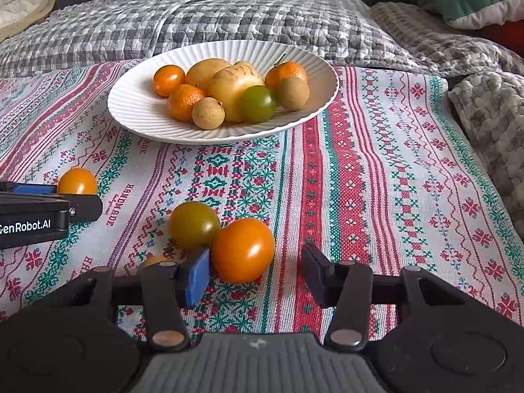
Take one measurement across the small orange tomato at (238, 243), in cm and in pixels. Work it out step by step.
True span ≈ 3.1 cm
Opposite edges: (228, 225), (258, 276)
Span in pixels = √((258 - 228)² + (276 - 225)²) = 59 px
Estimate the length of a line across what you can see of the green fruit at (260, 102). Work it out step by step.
True span ≈ 2.8 cm
Opposite edges: (240, 108), (274, 99)
Span in pixels = √((274 - 240)² + (108 - 99)²) = 35 px
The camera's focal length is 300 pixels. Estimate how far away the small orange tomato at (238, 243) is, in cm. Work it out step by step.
Depth = focal length · true span / span in pixels = 300 · 3.1 / 59 = 15.8 cm
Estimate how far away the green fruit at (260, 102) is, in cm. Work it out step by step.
Depth = focal length · true span / span in pixels = 300 · 2.8 / 35 = 24.0 cm
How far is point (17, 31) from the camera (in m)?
0.725
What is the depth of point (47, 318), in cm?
5.3
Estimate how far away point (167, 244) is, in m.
0.180
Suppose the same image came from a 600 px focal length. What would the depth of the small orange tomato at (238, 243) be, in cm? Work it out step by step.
Depth = focal length · true span / span in pixels = 600 · 3.1 / 59 = 31.5 cm
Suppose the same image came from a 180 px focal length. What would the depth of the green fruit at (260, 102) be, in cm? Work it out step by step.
Depth = focal length · true span / span in pixels = 180 · 2.8 / 35 = 14.4 cm
